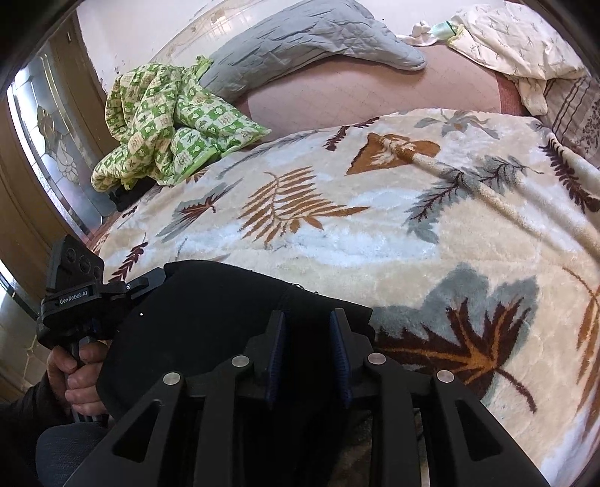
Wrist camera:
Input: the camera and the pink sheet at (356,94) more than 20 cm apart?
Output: yes
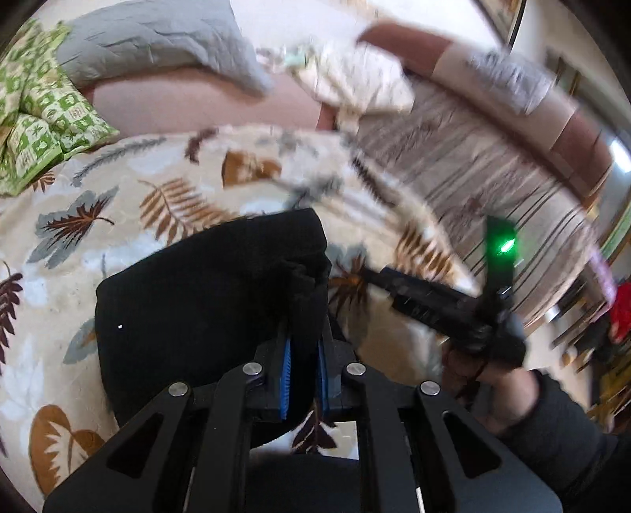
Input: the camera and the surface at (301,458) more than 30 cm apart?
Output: no
